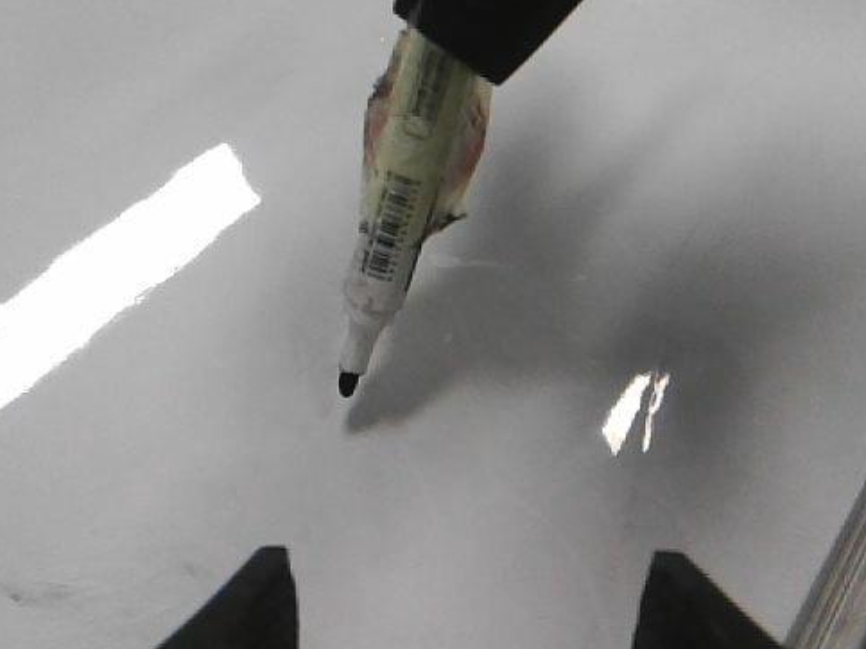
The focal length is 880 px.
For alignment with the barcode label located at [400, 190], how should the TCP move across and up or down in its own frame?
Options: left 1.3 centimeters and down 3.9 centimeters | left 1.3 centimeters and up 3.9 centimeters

left 1.3 centimeters and up 3.9 centimeters

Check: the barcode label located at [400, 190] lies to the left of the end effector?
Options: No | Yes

Yes

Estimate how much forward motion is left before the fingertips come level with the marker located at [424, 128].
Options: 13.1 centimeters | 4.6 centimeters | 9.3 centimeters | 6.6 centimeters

9.3 centimeters

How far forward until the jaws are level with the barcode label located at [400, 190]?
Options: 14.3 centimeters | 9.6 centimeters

9.6 centimeters

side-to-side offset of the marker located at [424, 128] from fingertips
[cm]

left 0.7 centimeters

